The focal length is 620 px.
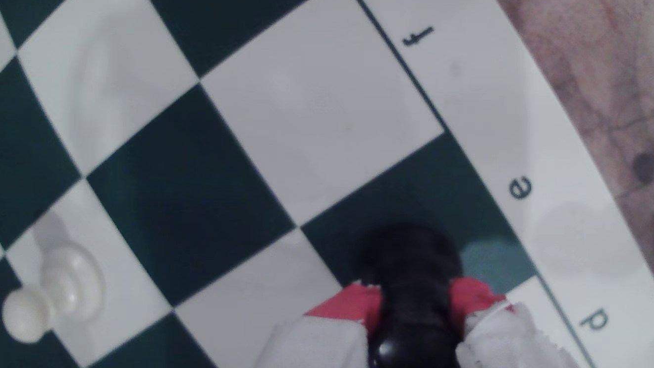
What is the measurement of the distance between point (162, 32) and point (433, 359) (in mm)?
86

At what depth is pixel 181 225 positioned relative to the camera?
0.132m

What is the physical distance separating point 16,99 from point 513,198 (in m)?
0.120

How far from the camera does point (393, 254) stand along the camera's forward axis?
0.116 meters

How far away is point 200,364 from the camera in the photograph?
13.8cm

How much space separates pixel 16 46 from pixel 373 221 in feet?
0.321

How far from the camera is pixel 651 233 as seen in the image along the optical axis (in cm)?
12.1

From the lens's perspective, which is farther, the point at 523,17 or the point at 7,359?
the point at 7,359

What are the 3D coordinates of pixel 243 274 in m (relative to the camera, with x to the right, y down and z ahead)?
(-0.019, 0.020, 0.132)

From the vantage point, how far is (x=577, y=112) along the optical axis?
118 millimetres

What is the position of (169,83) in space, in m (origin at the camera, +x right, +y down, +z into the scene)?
(-0.034, -0.021, 0.126)

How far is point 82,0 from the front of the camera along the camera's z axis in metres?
0.125

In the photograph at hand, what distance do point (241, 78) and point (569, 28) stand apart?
6.9 centimetres

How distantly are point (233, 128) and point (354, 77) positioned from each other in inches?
1.08

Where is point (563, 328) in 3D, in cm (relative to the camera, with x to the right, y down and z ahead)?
(5.3, 3.3, 12.7)

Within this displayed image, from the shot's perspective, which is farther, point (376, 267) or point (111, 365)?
point (111, 365)

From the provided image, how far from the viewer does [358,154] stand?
0.125 meters

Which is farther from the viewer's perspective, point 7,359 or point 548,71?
point 7,359

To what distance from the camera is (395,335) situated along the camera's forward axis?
9.4cm

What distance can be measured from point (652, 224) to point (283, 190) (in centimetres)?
8.2

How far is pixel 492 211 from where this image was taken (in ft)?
0.407
